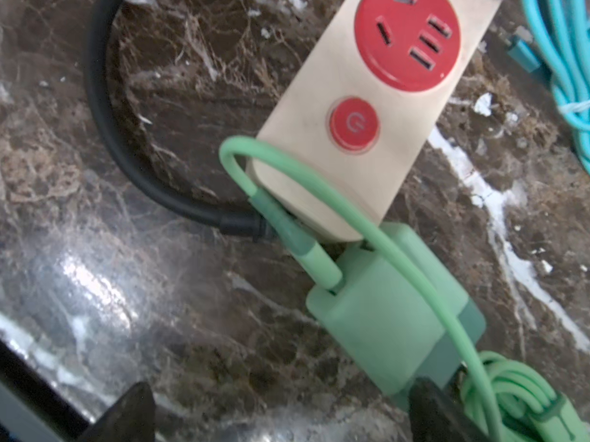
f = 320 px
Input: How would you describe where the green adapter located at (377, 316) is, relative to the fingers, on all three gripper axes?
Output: right by 0.029 m, up by 0.018 m, forward by 0.012 m
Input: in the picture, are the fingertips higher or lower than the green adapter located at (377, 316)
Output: lower
